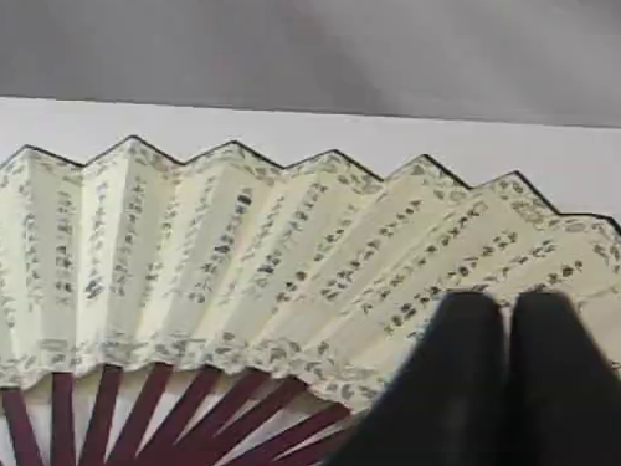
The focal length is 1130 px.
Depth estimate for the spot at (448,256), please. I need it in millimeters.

~539 millimeters

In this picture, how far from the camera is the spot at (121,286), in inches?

~21.2 inches

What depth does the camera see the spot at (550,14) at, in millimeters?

~1477 millimeters

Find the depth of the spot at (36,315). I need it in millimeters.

~524 millimeters

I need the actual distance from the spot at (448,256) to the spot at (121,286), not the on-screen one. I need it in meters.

~0.149 meters

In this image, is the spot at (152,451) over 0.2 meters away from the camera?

yep

